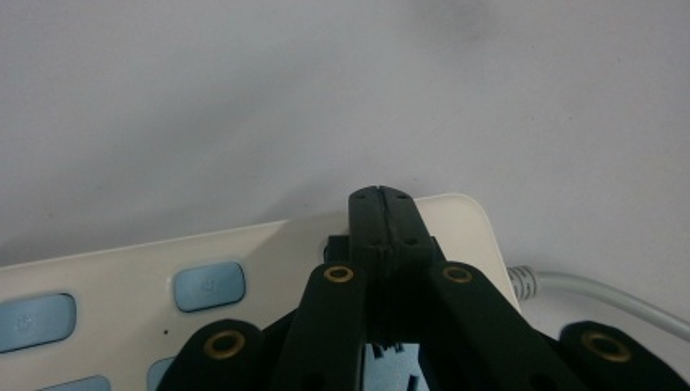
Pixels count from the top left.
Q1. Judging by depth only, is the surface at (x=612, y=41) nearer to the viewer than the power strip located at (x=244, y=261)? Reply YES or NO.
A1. NO

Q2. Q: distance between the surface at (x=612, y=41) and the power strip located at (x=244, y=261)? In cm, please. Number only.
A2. 24.3

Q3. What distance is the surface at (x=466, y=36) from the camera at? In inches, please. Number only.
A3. 7.4

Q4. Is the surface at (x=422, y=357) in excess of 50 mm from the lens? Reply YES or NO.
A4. YES

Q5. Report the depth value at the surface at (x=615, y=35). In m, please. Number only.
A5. 0.211

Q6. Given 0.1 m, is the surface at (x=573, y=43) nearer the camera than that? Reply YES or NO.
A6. NO

